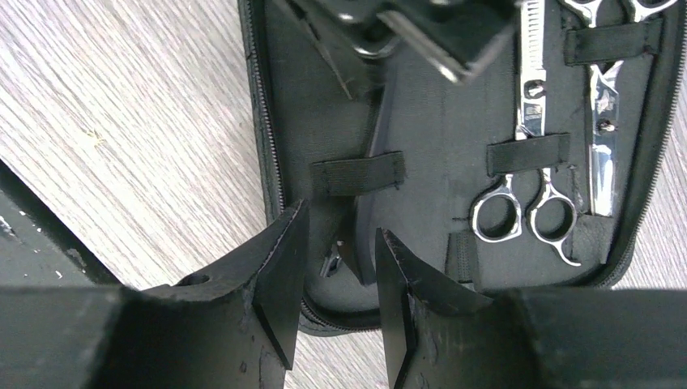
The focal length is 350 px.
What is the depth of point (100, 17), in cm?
13.8
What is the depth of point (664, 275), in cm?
21.8
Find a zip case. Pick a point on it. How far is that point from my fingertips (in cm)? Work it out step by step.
Where the fingertips would meet: at (338, 235), depth ≈ 14.9 cm
Zip case: at (397, 145), depth ≈ 16.4 cm
Ahead = object depth − fingertip depth = 16.4 − 14.9 = 1.5 cm
Right of the fingertips ≈ 2.7 cm
Down from the fingertips ≈ -4.0 cm
Straight-line distance = √(ahead² + right² + down²) = √(1.5² + 2.7² + (-4.0)²) = 5.1 cm
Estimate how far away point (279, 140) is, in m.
0.155
